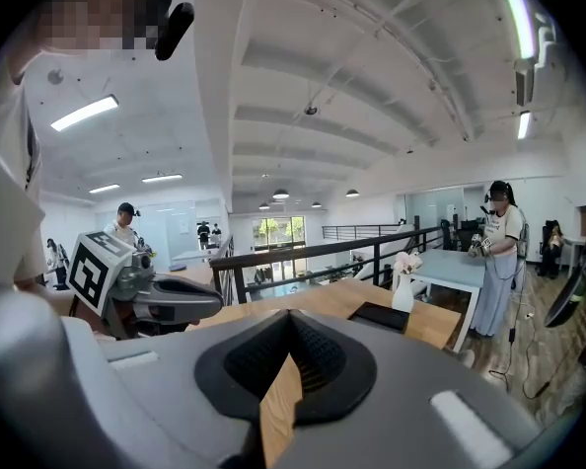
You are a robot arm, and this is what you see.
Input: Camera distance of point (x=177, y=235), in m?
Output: 4.415 meters
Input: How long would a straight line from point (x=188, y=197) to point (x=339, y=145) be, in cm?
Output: 556.9 centimeters
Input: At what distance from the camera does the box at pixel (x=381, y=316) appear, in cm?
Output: 50.4 centimeters
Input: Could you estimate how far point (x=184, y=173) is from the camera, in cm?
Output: 440.1 centimeters
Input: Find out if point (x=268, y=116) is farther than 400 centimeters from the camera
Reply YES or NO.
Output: NO
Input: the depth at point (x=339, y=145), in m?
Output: 4.477 meters
